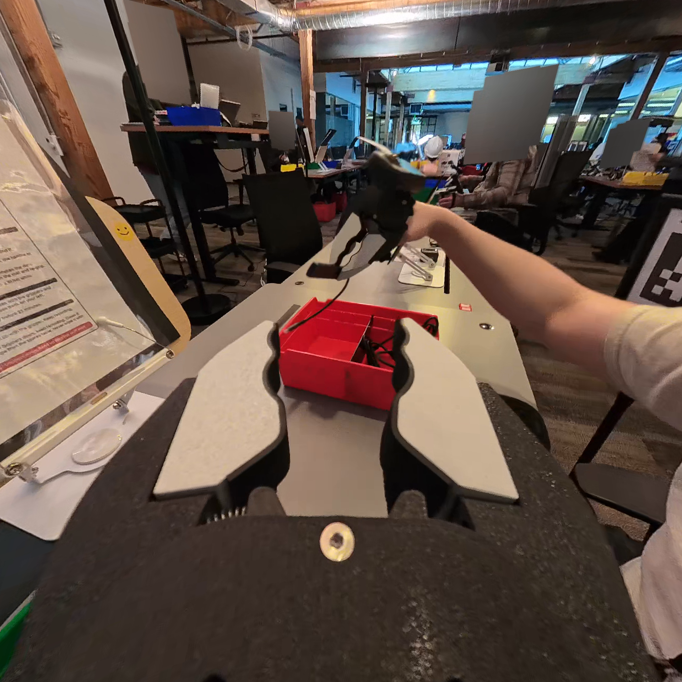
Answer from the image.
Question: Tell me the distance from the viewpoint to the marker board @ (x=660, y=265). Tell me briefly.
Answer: Approximately 25.3 in.

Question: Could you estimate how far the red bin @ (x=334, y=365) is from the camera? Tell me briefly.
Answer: I'd estimate 18.9 in.

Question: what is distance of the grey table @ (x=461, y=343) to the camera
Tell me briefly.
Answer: 27.5 in from the camera.

